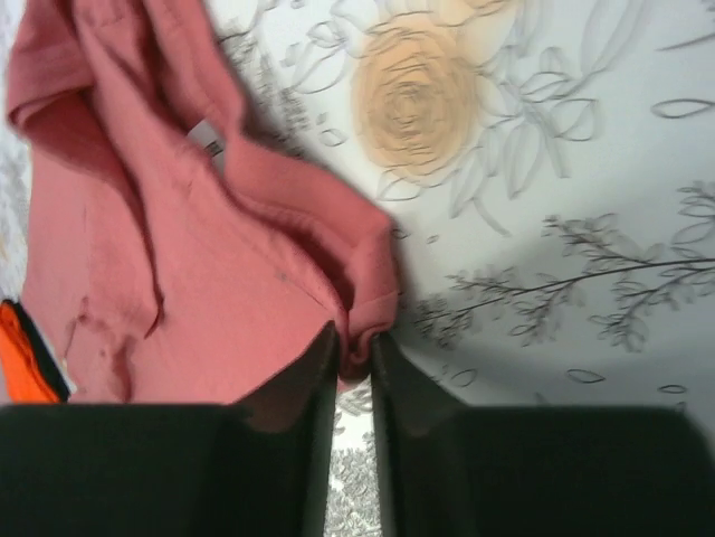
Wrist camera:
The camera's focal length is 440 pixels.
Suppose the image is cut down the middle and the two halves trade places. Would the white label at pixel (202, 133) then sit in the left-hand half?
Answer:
no
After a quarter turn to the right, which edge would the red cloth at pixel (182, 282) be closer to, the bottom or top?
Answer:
top
